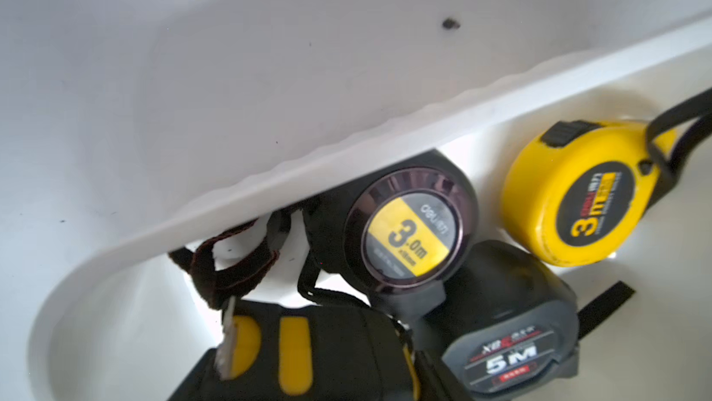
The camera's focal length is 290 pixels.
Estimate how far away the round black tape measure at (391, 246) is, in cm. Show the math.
Real size ≈ 5.7 cm
Opposite edges: (328, 272), (477, 212)
Size in the image = √((477 - 328)² + (272 - 212)²) = 161 px
Distance = focal length × real size / size in the image = 290 × 5.7 / 161 = 10.3 cm
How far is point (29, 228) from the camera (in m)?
0.134
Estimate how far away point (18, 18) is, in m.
0.107
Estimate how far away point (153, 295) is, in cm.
12.8
